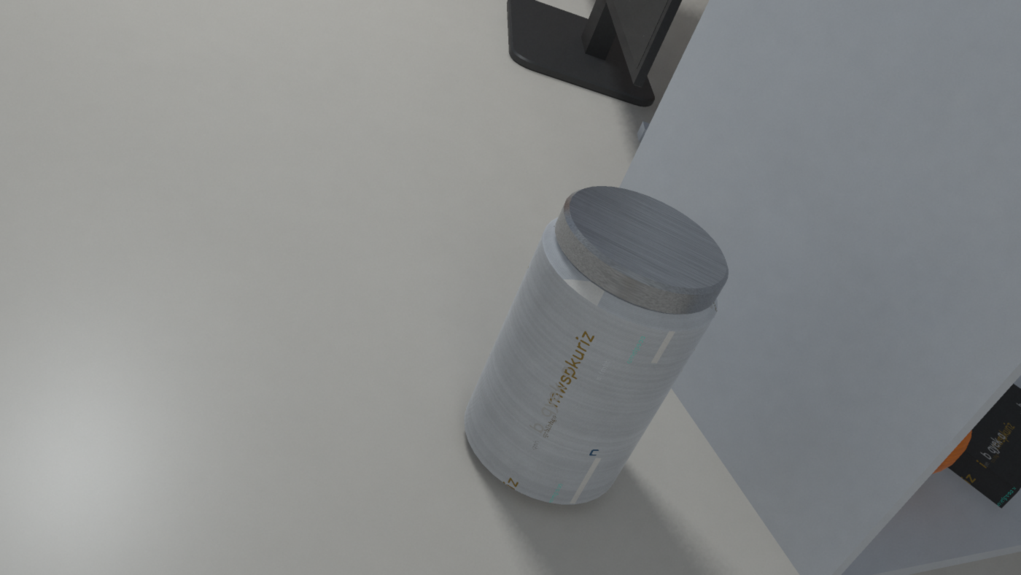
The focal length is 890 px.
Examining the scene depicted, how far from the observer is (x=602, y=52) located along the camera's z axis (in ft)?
3.328

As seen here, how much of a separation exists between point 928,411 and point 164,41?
2.006ft

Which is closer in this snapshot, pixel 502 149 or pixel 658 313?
pixel 658 313

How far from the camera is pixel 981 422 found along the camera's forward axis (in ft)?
2.041

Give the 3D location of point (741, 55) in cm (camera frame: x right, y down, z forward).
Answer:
(13.7, -13.8, 52.6)

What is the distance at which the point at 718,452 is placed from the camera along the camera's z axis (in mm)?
533

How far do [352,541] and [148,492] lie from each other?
0.090m

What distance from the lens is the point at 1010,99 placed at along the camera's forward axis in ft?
1.259

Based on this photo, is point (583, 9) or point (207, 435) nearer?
point (207, 435)

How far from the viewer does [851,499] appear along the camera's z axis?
45.0 cm

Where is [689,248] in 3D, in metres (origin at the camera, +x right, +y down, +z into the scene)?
(0.083, -0.018, 0.411)

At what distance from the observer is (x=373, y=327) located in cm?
51.8

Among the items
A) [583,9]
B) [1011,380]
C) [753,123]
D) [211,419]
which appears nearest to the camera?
[1011,380]

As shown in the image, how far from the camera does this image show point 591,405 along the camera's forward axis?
0.410m

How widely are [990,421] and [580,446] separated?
1.205ft

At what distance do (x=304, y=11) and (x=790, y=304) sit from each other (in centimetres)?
58.1

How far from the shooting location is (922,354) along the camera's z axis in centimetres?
41.7
